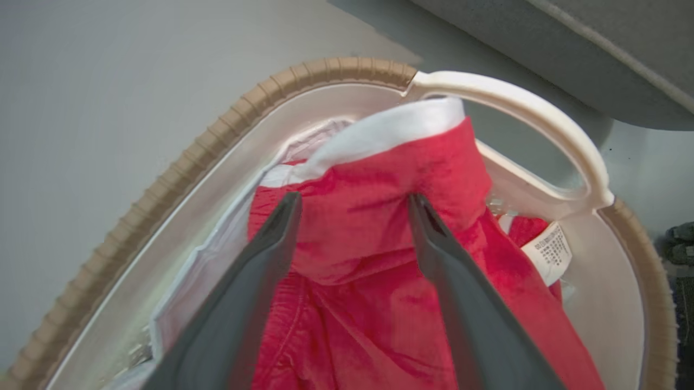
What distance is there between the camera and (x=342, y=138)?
4.25 inches

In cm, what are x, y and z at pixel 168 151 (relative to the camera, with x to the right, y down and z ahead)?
(-17.1, -3.3, 24.7)

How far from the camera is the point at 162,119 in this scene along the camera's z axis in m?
0.254

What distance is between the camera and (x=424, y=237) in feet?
0.273

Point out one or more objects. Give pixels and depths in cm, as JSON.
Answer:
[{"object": "small white label", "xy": [552, 251], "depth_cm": 15.1}]

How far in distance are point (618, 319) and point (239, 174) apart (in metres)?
0.212

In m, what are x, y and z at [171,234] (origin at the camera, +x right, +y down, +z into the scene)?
(-0.077, 0.022, 0.113)

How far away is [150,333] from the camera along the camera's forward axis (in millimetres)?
120

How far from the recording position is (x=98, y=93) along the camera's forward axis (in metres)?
0.250

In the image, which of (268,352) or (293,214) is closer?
(293,214)

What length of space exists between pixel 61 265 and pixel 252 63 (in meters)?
0.258

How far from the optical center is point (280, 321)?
0.143 meters

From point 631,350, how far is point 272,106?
0.214m

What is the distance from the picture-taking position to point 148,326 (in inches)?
4.69

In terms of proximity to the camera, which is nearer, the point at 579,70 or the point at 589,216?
the point at 589,216

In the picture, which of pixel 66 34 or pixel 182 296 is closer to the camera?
pixel 182 296

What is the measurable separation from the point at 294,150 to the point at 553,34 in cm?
25.2

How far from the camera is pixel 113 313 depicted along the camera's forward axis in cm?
10.3
